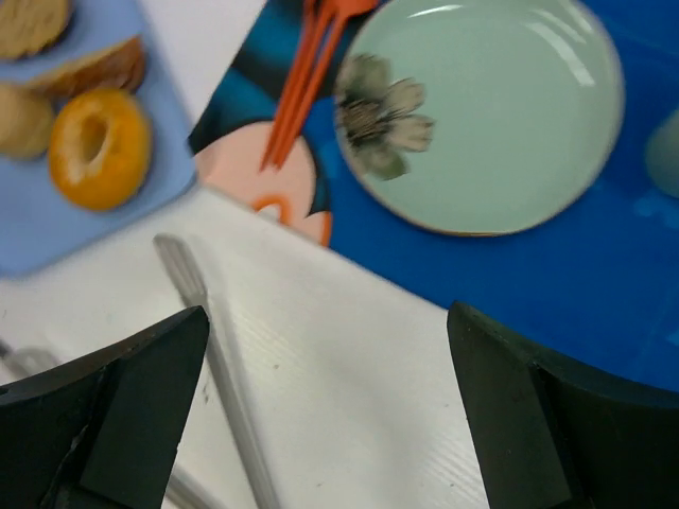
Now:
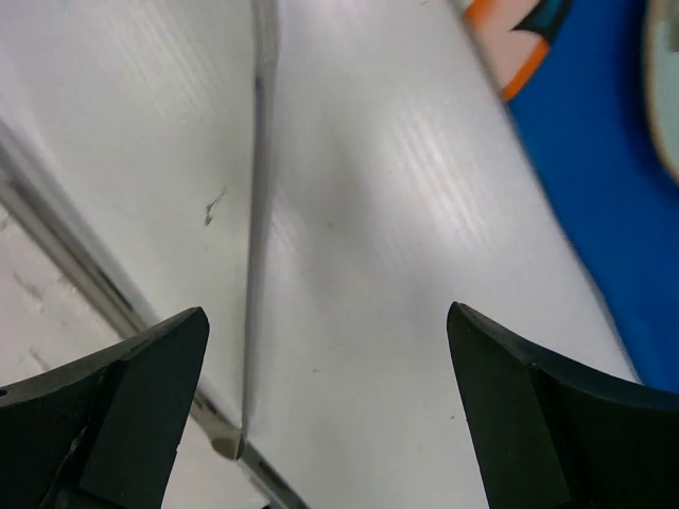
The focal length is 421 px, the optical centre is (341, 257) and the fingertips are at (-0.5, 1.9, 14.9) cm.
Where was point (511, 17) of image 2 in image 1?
[303, 211]
